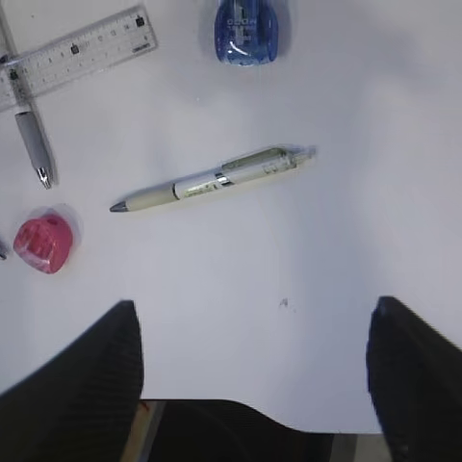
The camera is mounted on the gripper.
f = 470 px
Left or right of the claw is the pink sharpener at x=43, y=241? Left
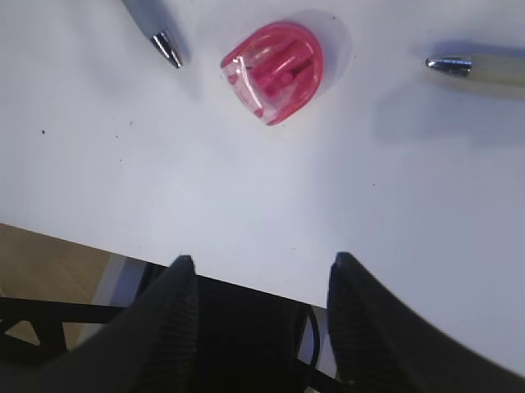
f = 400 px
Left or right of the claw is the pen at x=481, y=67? Right
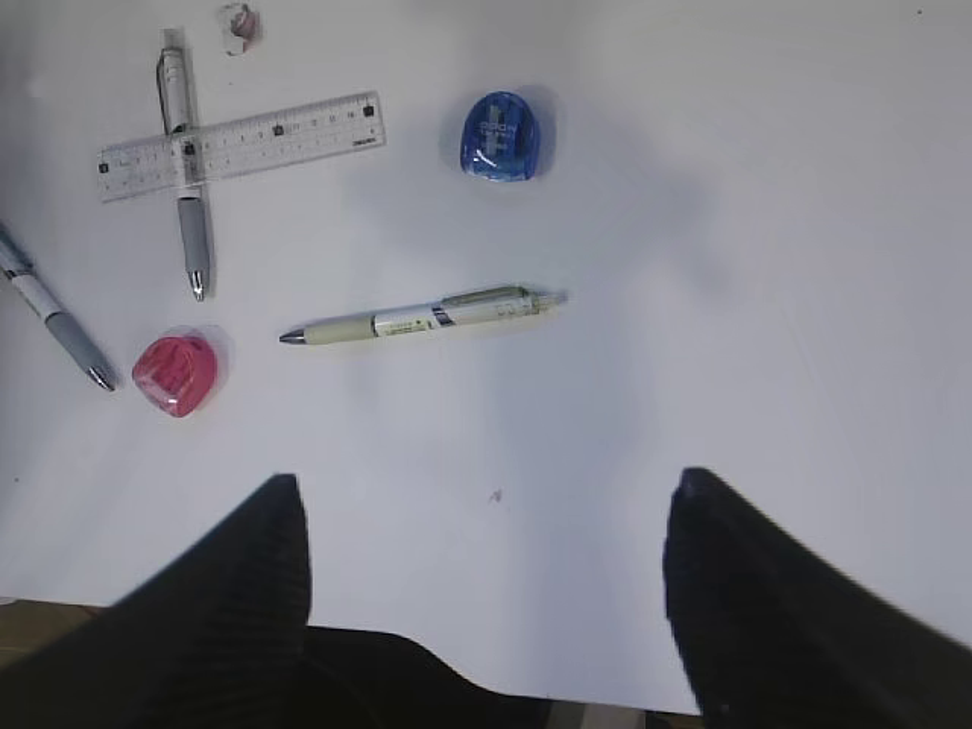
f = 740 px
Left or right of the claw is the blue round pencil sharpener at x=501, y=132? Right
